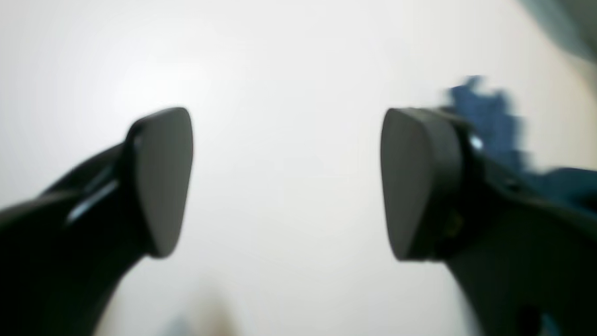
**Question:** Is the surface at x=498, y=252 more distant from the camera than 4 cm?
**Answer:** Yes

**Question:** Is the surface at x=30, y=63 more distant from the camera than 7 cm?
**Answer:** Yes

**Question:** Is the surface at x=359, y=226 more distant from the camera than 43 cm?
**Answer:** No

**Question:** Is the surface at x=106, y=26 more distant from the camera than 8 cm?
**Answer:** Yes

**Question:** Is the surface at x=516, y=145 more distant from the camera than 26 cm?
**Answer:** Yes

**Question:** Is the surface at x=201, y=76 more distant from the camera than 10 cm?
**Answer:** Yes

